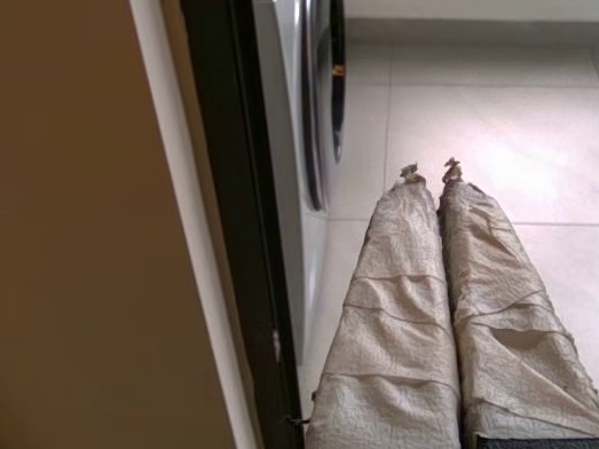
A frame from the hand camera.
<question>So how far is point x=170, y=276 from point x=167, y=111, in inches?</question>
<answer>5.6 in</answer>
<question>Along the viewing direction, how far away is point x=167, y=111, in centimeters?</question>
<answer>54.6 cm</answer>
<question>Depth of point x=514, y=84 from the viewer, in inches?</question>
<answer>79.0 in</answer>
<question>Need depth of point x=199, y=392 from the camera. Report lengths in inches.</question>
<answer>28.2 in</answer>
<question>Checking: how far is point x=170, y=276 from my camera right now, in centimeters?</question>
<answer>61.7 cm</answer>
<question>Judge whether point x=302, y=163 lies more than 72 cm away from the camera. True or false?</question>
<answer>true</answer>
